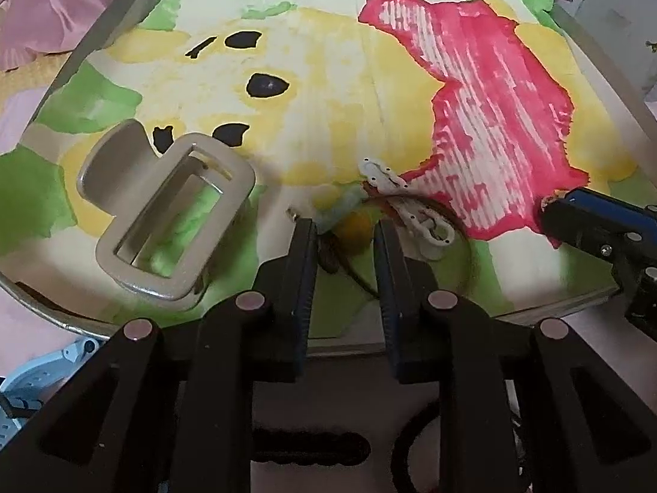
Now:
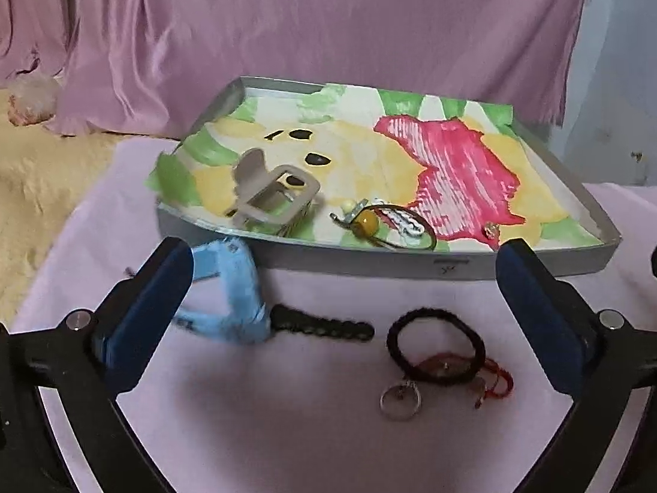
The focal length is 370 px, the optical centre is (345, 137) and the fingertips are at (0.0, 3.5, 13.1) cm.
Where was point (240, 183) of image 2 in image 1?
[102, 203]
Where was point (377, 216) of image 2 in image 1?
[370, 211]
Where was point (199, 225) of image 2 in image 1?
[42, 311]
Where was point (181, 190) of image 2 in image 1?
[36, 206]
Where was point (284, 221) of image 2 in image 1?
[188, 277]
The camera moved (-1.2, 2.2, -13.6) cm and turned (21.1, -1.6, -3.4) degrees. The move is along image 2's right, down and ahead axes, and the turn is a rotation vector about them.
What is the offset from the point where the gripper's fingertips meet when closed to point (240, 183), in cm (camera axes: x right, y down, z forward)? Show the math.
Same point in image 1: (102, 203)
Lens distortion: too large to triangulate
Depth by eye ≈ 22.4 cm
Right of the camera ≈ -6.6 cm
Down from the camera ≈ 2.9 cm
From the fingertips = (right, down, depth) - fingertips = (-6.6, 2.9, 22.4) - (0.0, 3.5, 13.1) = (-6.6, -0.6, 9.3) cm
Is that point where the fingertips would close? no
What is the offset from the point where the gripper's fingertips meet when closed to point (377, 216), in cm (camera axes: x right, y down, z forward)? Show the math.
Same point in image 1: (370, 211)
Lens distortion: small
Without the rotation = (370, 211) rotated by (-21.1, 1.6, 3.4) degrees = (376, 374)
Parallax in y = 374 - 216 = 158 px
Pixels from centre = 374 - 137 = 237 px
Depth = (focal length × move down - pixels from centre × move ahead) / parallax = (370 × 2.2 - 237 × (-13.6)) / 158 = (814 - (-3223.2)) / 158 = 4037.2 / 158 = 25.6 cm
Right of the camera ≈ 2.2 cm
Down from the camera ≈ 5.6 cm
From the fingertips = (right, down, depth) - fingertips = (2.2, 5.6, 25.6) - (0.0, 3.5, 13.1) = (2.2, 2.1, 12.5) cm
Is that point where the fingertips would close? no
